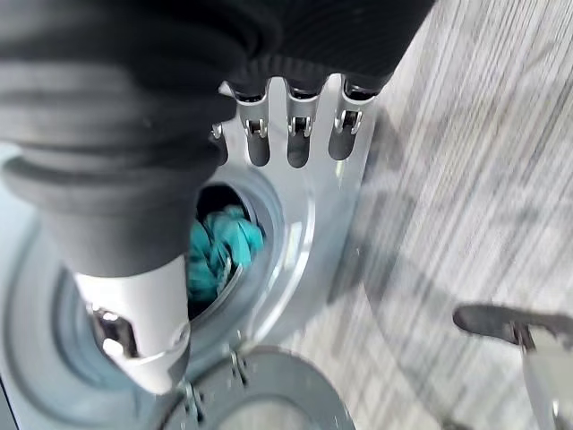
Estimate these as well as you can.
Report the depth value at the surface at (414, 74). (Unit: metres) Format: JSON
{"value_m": 0.543}

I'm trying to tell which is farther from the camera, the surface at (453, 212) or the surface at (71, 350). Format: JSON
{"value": "surface at (453, 212)"}

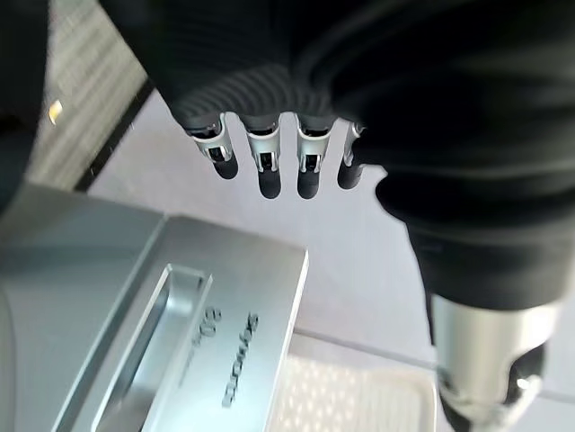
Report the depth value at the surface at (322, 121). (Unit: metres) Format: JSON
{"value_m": 0.108}

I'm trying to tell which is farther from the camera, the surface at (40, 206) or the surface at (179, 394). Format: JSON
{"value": "surface at (40, 206)"}

